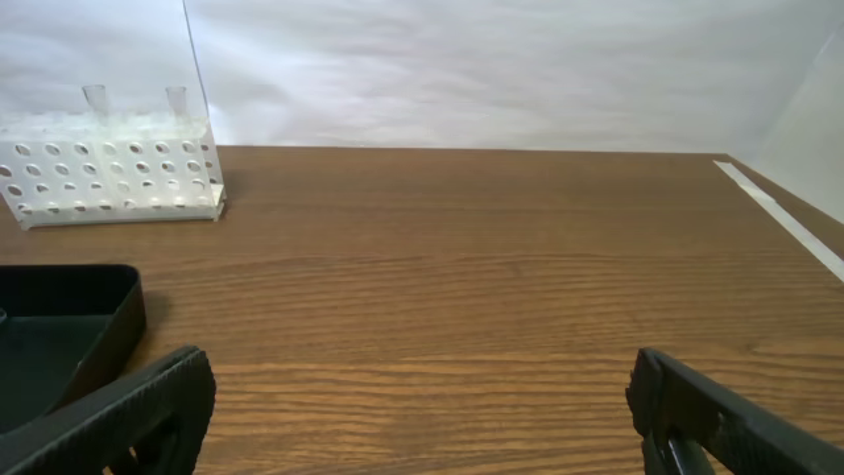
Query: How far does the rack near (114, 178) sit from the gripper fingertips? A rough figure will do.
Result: 17 in.
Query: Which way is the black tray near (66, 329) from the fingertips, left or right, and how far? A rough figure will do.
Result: 10 in left.
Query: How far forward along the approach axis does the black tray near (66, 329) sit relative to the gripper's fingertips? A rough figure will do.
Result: 5 in.
